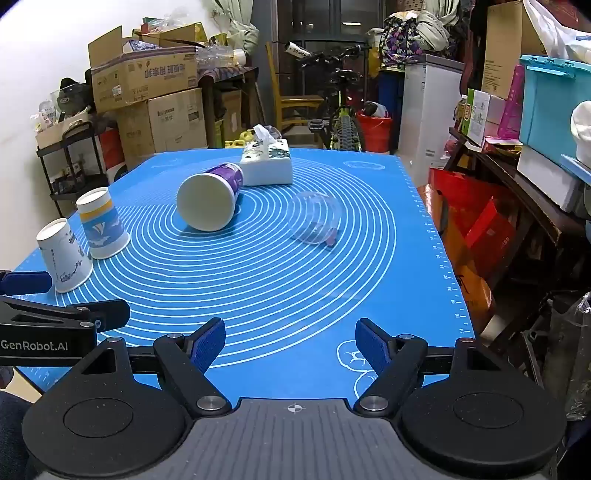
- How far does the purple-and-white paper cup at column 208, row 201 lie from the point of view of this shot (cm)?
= 34
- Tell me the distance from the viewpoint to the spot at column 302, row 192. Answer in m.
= 0.45
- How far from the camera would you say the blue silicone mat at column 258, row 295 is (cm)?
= 27
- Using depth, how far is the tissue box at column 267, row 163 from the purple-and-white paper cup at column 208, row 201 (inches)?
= 6
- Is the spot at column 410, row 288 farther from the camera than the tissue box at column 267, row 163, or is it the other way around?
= tissue box at column 267, row 163
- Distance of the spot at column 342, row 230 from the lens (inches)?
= 14
